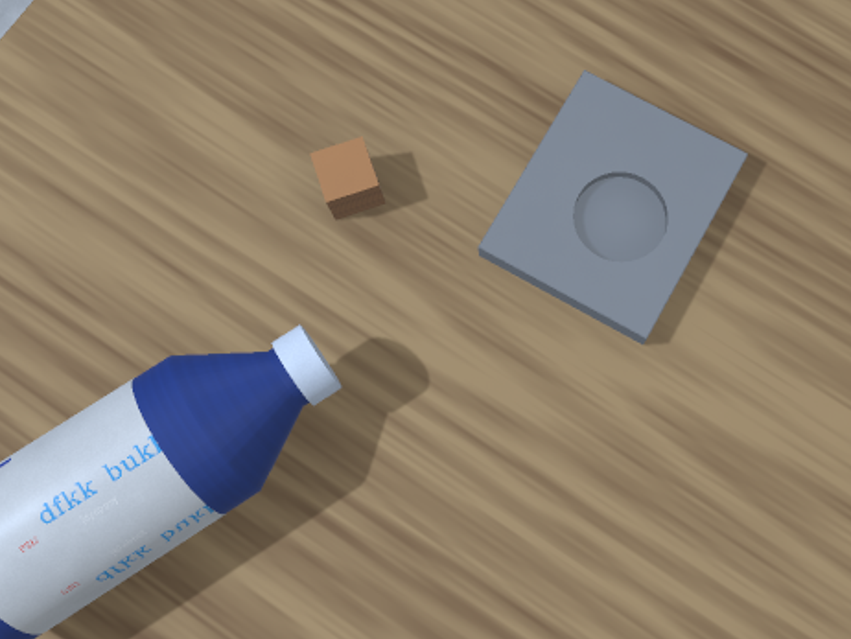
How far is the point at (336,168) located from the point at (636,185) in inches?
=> roughly 5.1 in
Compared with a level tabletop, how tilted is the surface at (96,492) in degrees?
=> roughly 11°
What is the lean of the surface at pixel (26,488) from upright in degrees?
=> roughly 73°
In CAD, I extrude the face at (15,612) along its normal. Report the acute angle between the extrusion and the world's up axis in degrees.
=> roughly 51°
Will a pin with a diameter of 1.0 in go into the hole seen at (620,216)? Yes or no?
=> yes
